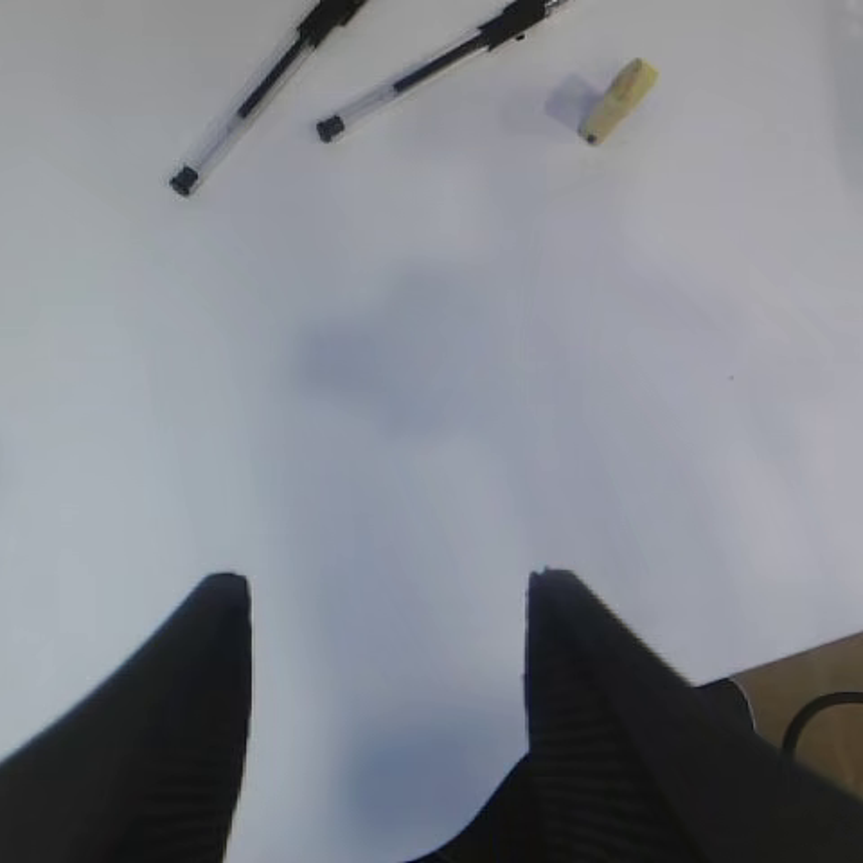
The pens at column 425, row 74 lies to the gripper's right.
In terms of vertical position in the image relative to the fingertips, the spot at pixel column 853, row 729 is further down.
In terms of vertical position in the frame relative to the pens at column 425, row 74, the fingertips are further down.
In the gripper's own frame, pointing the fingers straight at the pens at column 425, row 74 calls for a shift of 1.6cm to the right and 6.7cm up.
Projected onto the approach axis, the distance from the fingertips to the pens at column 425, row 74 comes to 29.2cm.
